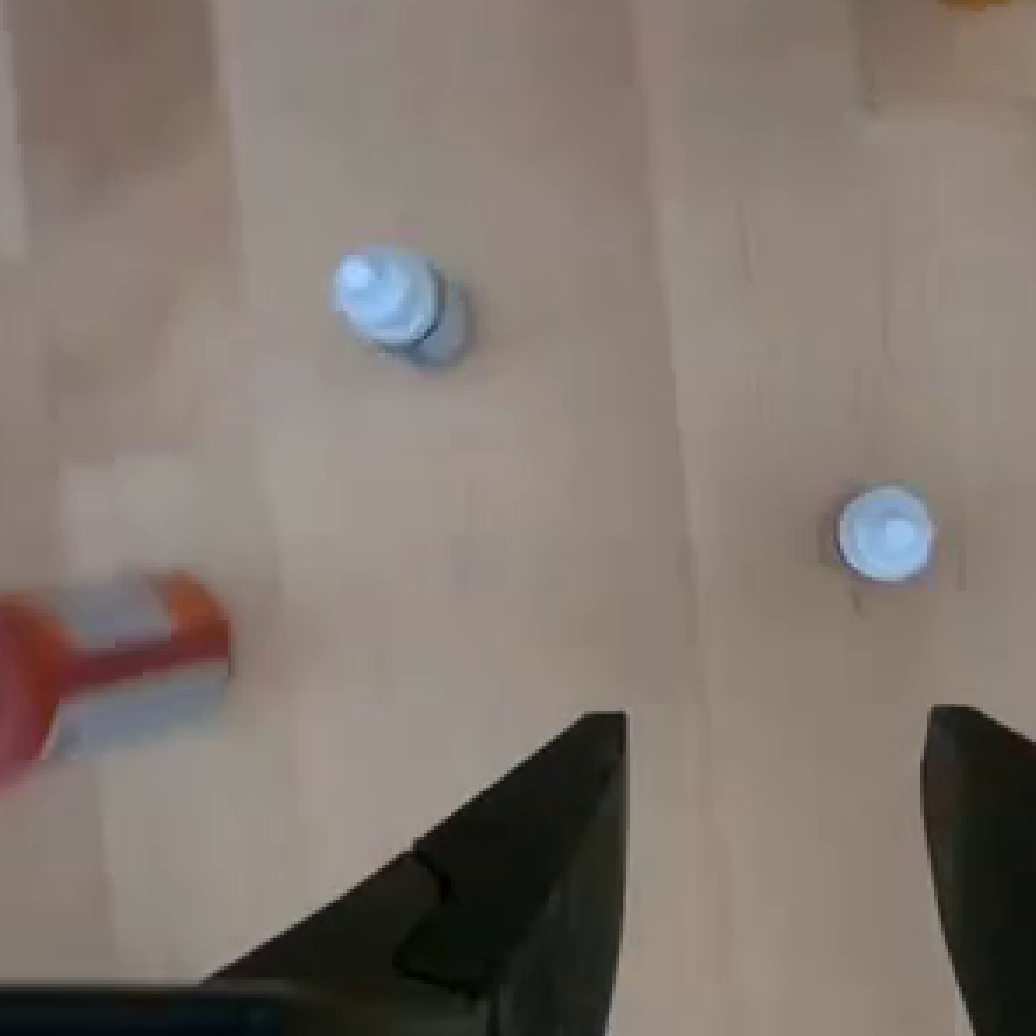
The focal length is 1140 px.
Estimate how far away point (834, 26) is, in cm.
24.5
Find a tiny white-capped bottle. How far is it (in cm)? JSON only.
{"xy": [400, 302], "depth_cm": 21.1}
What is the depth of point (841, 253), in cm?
24.6
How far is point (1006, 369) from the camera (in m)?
0.24
